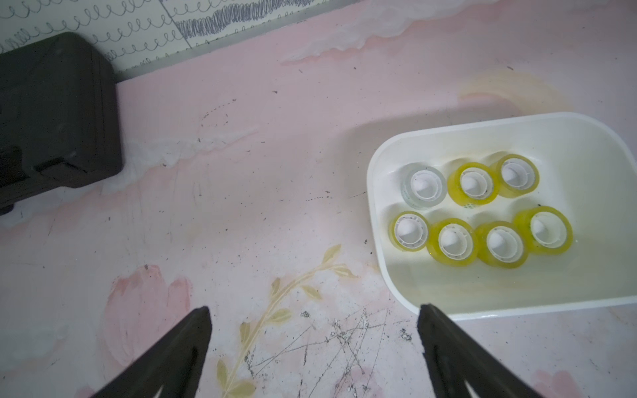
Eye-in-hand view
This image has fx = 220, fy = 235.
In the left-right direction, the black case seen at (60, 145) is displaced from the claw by 29 centimetres left.
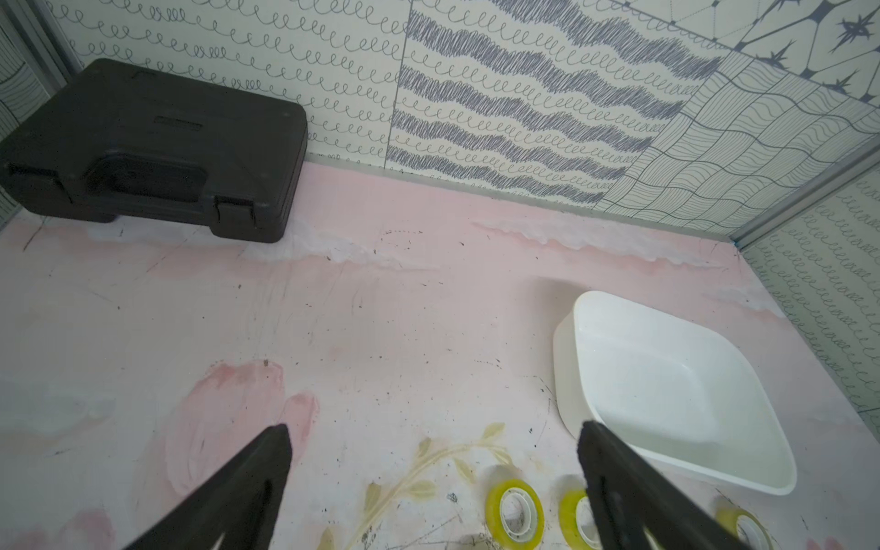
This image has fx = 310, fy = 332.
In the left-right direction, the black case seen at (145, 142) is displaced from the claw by 30 centimetres left.
